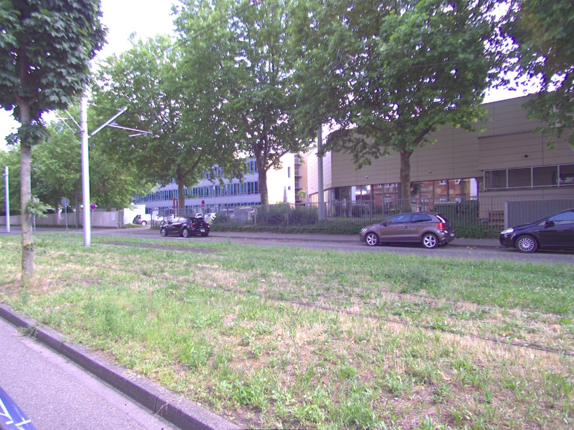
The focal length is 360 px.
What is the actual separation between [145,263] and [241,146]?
2181 cm

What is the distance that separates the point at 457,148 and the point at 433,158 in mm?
1658

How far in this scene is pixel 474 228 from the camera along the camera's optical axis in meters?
17.1

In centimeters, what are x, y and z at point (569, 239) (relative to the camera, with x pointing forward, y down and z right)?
(1150, 75, 886)

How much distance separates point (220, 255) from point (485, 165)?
1560 centimetres

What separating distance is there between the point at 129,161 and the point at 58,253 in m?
21.6

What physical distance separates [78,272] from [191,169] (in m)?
26.3

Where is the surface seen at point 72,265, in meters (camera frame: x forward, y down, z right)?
(10.31, 1.43, -6.27)

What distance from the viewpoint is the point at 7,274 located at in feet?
29.3

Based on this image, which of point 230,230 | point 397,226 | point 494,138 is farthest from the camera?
point 230,230

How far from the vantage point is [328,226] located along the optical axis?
73.2 ft

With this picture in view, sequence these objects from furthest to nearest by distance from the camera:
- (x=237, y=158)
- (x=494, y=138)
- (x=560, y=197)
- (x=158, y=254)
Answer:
(x=237, y=158)
(x=494, y=138)
(x=560, y=197)
(x=158, y=254)

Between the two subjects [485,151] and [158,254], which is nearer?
[158,254]

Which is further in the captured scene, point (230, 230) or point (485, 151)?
point (230, 230)

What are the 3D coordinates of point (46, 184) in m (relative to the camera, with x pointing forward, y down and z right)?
(44.38, -3.75, -30.34)

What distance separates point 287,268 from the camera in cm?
886

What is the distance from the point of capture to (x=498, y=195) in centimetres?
1662

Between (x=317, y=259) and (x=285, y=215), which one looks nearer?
(x=317, y=259)

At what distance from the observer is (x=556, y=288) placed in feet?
19.6

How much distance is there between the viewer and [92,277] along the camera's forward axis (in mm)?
8093

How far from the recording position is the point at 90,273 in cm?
861

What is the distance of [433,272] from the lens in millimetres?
7830

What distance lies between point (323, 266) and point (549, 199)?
15425 mm
